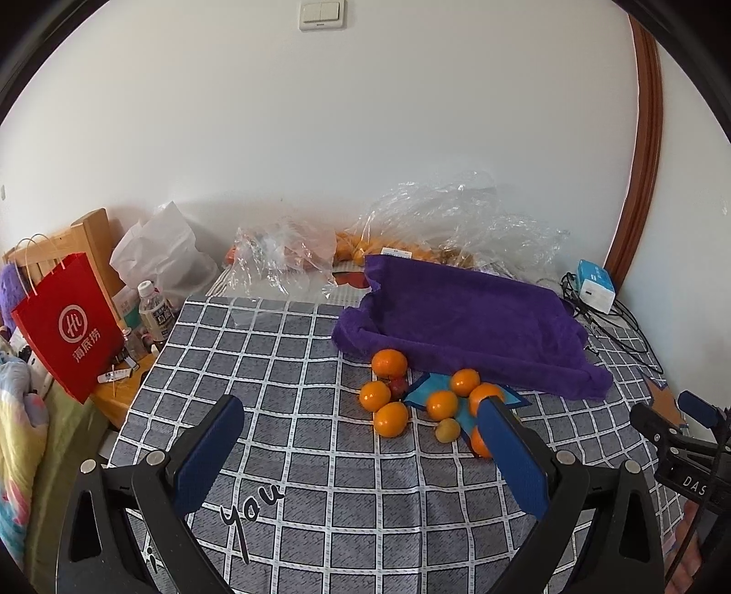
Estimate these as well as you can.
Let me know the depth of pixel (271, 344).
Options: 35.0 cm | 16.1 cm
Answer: 35.0 cm
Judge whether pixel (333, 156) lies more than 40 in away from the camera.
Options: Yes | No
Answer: No
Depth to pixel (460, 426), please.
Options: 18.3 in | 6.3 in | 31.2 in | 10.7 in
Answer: 10.7 in
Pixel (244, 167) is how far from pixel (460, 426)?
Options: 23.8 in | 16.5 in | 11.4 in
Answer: 23.8 in
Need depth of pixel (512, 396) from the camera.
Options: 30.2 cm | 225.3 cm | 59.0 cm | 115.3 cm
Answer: 30.2 cm
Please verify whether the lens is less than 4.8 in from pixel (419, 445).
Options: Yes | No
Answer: No
